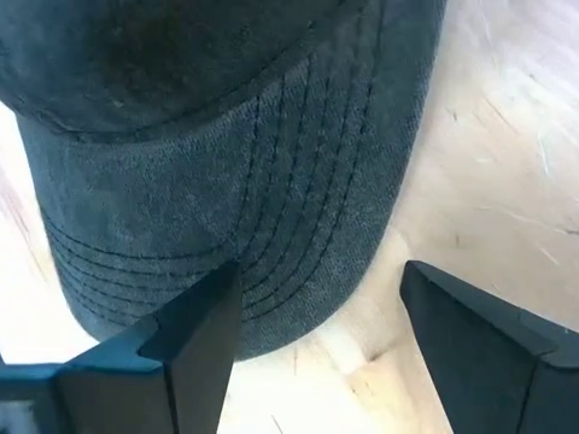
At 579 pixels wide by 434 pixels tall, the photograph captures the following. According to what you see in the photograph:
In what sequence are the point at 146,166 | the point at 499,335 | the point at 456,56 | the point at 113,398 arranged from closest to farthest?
the point at 113,398 < the point at 499,335 < the point at 456,56 < the point at 146,166

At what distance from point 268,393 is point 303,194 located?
0.07 m

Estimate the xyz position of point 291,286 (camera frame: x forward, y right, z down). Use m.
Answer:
(0.109, 0.001, 0.019)

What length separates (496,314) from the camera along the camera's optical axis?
72 mm

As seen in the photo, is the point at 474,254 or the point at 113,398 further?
the point at 474,254

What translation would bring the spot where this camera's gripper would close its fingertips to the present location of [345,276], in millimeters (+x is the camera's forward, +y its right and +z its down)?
(-5, 2, -3)

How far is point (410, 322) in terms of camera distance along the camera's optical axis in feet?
0.32

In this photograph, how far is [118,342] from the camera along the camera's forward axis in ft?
0.20

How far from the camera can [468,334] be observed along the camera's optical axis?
0.08 meters

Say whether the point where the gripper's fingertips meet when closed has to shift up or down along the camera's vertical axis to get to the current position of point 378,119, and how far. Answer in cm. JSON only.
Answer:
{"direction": "up", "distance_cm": 4.2}

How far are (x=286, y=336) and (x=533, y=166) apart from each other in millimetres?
77

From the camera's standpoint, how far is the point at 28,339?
0.19m

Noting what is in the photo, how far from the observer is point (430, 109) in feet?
0.30

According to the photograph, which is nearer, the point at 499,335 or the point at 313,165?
the point at 499,335

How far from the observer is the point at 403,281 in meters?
0.10

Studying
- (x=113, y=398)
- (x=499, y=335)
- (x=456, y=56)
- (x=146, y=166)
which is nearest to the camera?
(x=113, y=398)

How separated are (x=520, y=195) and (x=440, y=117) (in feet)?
0.08

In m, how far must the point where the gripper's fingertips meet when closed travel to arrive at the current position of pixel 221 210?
0.04

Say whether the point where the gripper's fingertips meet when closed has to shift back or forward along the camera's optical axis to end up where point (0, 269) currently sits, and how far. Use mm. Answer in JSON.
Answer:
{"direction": "forward", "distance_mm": 87}

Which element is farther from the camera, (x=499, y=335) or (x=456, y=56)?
(x=456, y=56)

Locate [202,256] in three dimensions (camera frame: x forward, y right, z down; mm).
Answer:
(118, -26, 12)

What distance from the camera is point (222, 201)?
11.1 centimetres

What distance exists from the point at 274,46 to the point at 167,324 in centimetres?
6.8

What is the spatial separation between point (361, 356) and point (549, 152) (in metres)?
0.07

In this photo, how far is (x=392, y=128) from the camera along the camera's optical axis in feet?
0.30

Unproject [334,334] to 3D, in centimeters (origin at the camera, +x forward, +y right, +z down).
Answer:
(10.9, 1.3, 3.3)

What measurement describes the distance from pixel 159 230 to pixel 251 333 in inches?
1.66
